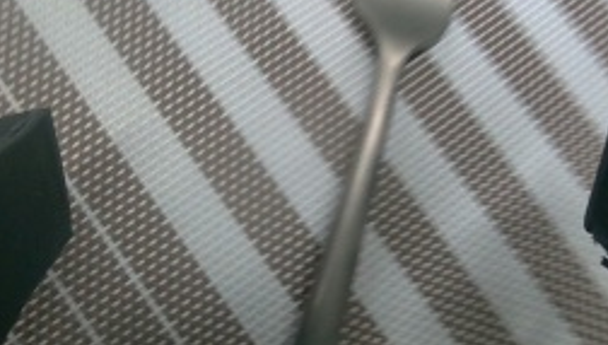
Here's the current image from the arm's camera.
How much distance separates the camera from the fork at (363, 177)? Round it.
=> That's 11 cm.
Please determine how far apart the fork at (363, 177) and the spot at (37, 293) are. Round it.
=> It comes to 7 cm.
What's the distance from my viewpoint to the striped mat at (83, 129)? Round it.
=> Roughly 11 cm from the viewpoint.
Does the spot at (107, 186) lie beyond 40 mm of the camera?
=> Yes
